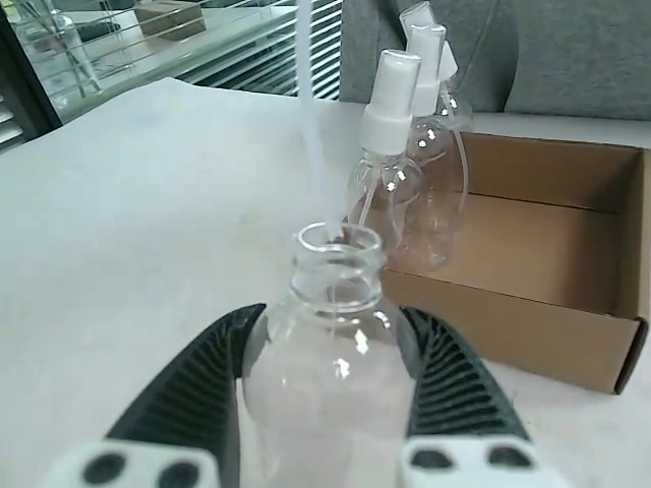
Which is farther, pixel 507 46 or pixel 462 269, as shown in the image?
pixel 507 46

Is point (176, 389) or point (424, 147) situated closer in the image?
point (176, 389)

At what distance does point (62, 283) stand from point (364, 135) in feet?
0.82

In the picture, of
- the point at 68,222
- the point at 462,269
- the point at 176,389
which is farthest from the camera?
the point at 68,222

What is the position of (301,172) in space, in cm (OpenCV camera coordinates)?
(-2.7, -6.3, 40.0)

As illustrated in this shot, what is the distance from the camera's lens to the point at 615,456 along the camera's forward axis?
0.640 feet

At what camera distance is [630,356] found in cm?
19.8

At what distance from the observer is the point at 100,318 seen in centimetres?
29.9

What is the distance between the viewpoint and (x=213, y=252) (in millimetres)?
334

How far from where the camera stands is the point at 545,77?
1.290 feet

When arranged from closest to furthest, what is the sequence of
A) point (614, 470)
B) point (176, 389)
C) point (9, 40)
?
point (176, 389)
point (614, 470)
point (9, 40)

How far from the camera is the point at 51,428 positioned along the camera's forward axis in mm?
242

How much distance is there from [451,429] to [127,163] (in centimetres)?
44.9

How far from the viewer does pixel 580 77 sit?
379mm

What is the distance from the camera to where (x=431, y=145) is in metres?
0.25

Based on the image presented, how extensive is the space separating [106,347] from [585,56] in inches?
16.07

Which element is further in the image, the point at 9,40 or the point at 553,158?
the point at 9,40

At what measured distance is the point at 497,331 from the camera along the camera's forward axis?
0.23 metres

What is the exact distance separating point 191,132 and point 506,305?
38.7 cm

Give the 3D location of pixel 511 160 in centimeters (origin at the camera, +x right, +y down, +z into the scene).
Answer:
(12.7, -6.0, 32.8)

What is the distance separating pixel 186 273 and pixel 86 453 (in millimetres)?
257

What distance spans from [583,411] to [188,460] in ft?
0.66

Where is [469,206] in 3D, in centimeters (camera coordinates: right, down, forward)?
(9.9, -2.7, 33.2)
